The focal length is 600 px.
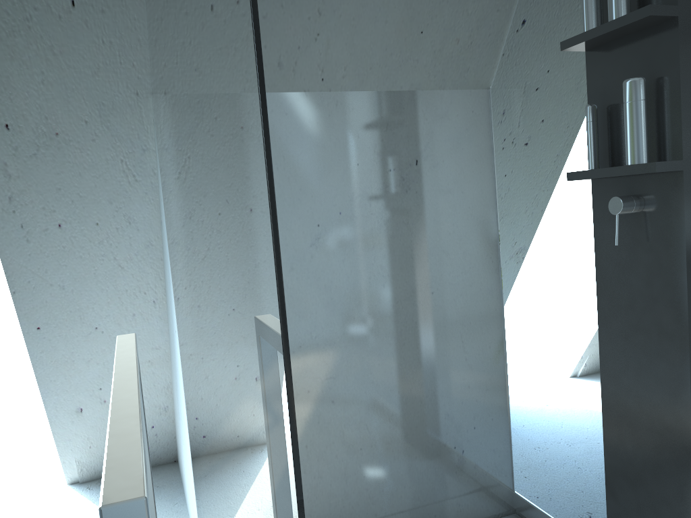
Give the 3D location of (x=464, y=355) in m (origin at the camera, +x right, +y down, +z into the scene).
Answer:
(0.37, 0.30, 1.88)

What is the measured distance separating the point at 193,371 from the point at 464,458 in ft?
3.47

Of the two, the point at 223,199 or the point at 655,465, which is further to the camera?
the point at 655,465

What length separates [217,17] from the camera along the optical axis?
513 mm

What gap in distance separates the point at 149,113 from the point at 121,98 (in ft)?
0.25

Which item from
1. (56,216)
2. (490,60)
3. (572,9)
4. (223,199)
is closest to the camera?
(223,199)

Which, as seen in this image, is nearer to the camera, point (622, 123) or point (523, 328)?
point (622, 123)

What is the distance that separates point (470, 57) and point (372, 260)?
0.66 meters

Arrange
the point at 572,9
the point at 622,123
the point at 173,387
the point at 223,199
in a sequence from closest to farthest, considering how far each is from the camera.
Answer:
the point at 223,199, the point at 622,123, the point at 572,9, the point at 173,387

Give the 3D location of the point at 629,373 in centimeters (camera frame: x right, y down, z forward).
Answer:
(65, 26, 137)

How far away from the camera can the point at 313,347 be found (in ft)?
5.61

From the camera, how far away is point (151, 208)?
5.71 feet

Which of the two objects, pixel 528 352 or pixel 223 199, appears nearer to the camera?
pixel 223 199

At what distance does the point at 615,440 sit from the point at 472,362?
53 centimetres

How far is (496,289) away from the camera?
1.91 m

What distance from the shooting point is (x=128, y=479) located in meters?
0.42

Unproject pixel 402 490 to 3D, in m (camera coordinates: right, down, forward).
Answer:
(0.17, 0.71, 1.83)

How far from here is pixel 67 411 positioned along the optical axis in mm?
2171

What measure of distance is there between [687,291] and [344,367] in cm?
91

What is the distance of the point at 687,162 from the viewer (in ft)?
3.87

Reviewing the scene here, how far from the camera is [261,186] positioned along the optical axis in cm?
42

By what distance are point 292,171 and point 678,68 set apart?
3.10 ft

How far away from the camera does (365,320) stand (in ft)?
5.77
